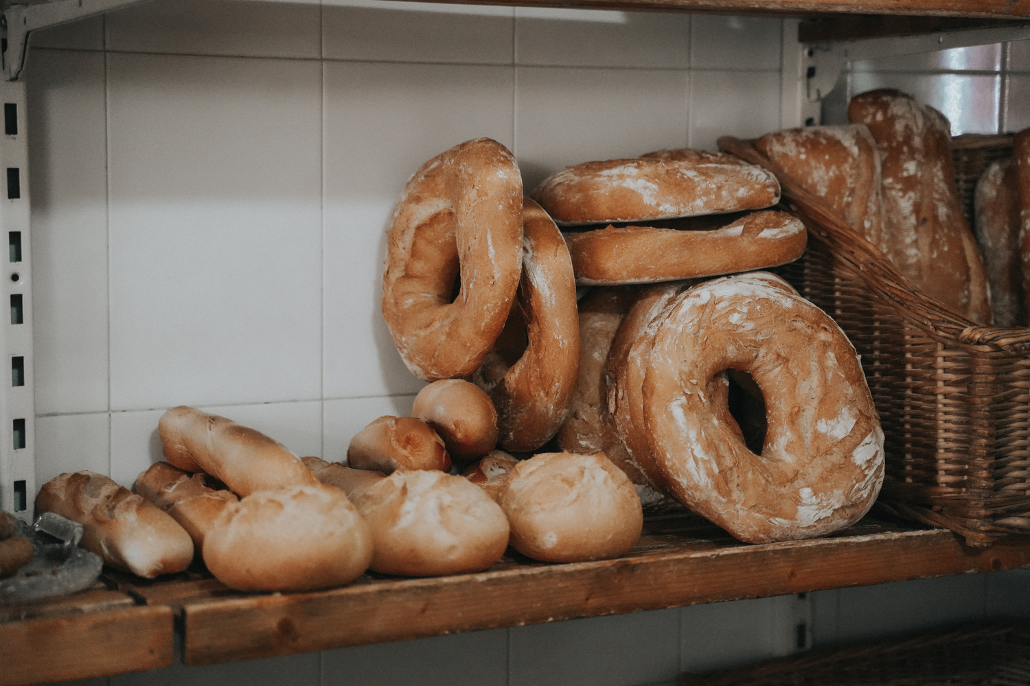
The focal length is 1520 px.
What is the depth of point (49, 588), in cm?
106.2
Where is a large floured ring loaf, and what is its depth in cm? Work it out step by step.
Position in the image: (797, 406)
Edge pixels: (688, 291), (834, 529)
Size in pixels = √((834 - 688)² + (529 - 291)²) = 279 px
Real size ≈ 22.9 cm
Distance from the camera = focal length · real size / size in pixels = 1520 · 22.9 / 279 = 124.8 cm
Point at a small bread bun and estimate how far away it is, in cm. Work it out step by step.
Position in the image: (288, 541)
Edge pixels: (204, 547), (369, 535)
Size in pixels = √((369 - 204)² + (547 - 535)²) = 165 px
Real size ≈ 11.5 cm
Distance from the camera = focal length · real size / size in pixels = 1520 · 11.5 / 165 = 105.9 cm
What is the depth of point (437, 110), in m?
1.399
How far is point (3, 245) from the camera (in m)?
1.233
